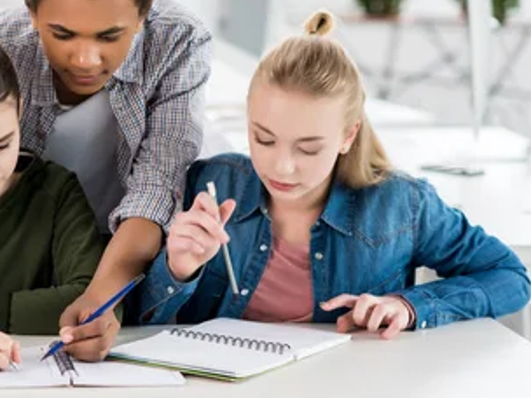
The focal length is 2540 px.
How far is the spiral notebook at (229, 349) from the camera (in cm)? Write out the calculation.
Opposite edges: (120, 344), (343, 344)
True size ≈ 23.7 cm
Size in the image = 343 − 120 = 223 px
Depth = focal length × true size / size in the image = 2540 × 23.7 / 223 = 269.9 cm
